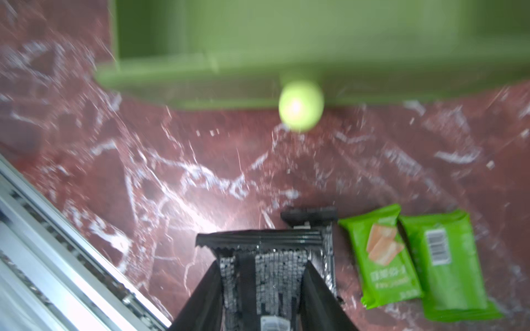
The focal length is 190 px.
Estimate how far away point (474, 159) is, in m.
0.172
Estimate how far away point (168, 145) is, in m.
0.204
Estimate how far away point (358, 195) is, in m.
0.180
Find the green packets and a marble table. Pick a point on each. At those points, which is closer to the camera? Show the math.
Green packets: pixel (378, 257), depth ≈ 16.1 cm
Marble table: pixel (184, 217), depth ≈ 19.6 cm
Depths: 16.1 < 19.6
Closer: green packets
